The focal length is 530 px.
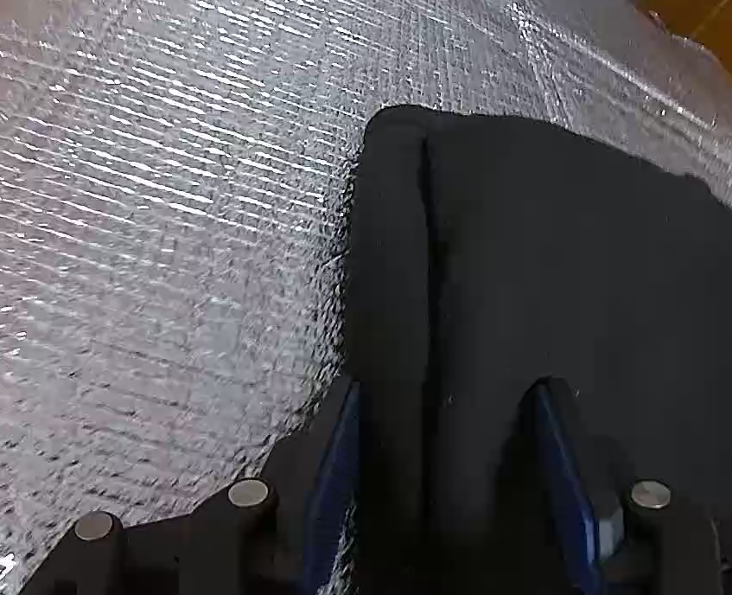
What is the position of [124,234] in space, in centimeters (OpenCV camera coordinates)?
(-6.4, -1.5, 12.8)

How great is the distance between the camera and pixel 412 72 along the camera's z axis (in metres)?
0.222

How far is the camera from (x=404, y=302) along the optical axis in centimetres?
13.5

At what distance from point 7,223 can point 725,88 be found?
751mm

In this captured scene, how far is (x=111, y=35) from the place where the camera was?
161mm

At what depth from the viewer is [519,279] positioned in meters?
0.133

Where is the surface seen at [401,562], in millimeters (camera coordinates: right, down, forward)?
(6, 59, 107)

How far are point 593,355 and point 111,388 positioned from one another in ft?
0.383

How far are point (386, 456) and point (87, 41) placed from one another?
0.167m

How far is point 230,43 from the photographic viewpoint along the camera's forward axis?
18.3 centimetres

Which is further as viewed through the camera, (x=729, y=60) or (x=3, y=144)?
(x=729, y=60)

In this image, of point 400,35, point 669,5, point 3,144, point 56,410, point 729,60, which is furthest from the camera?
point 669,5

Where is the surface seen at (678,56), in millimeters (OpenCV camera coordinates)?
(363, -283, 499)

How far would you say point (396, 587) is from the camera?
0.105 metres

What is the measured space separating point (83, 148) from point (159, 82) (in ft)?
0.129

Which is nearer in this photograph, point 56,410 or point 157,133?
point 56,410

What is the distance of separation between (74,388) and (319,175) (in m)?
0.099

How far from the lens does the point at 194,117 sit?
15.7 cm

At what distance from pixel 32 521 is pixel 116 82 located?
13.2cm

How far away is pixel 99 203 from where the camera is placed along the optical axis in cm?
12.9

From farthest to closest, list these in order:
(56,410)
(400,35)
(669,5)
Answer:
(669,5), (400,35), (56,410)

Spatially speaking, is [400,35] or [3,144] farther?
[400,35]

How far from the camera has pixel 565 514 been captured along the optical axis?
3.13 inches
